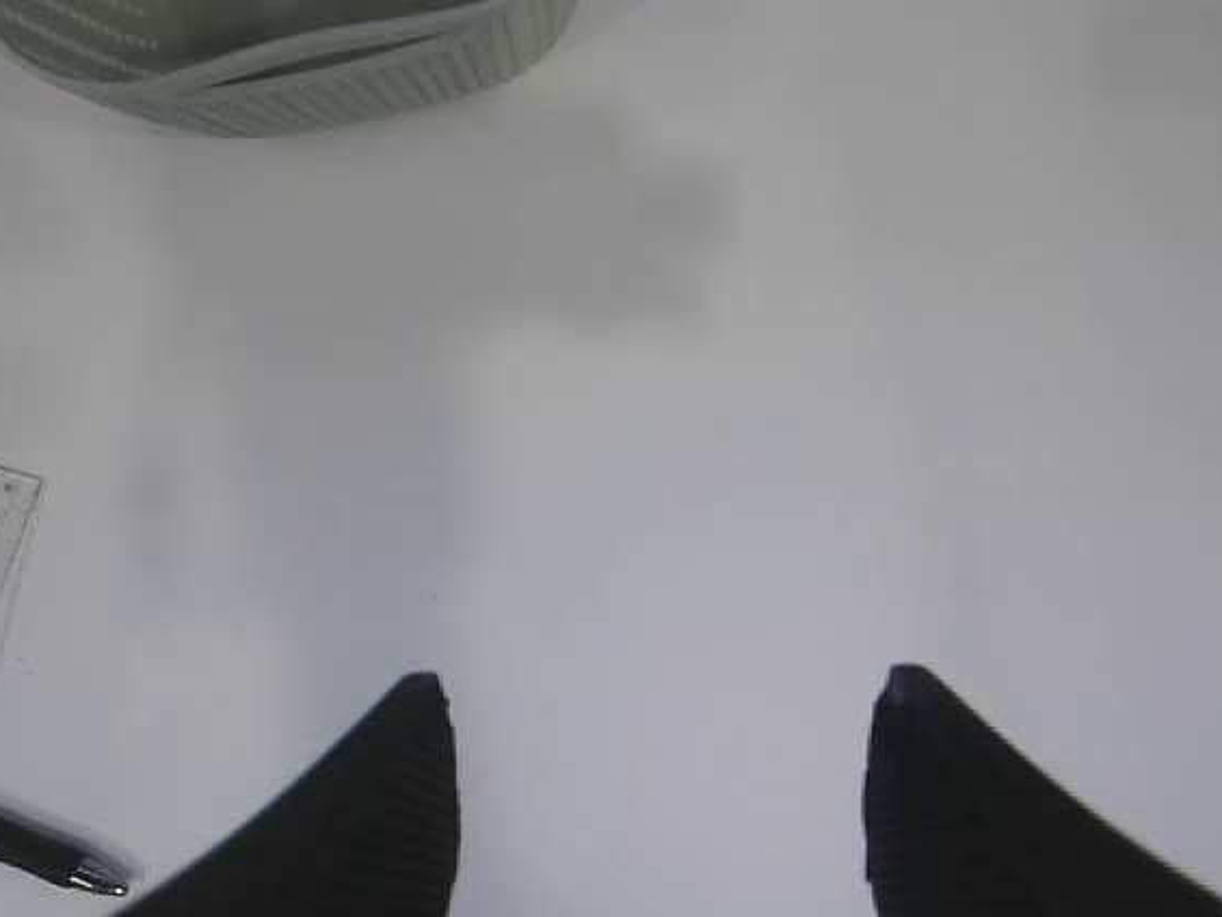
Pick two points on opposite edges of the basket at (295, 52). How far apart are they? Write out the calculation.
Real span ≈ 12.2 cm
Edges: (33, 68), (528, 68)
Span in the image = 528 − 33 = 495 px
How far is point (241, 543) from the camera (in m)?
0.336
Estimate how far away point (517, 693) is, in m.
0.339
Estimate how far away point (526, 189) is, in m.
0.332
